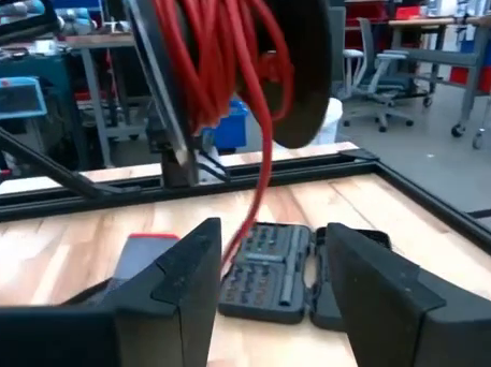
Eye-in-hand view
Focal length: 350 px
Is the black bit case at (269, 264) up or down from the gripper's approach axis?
down

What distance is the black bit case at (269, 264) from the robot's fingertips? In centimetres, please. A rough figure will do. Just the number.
30

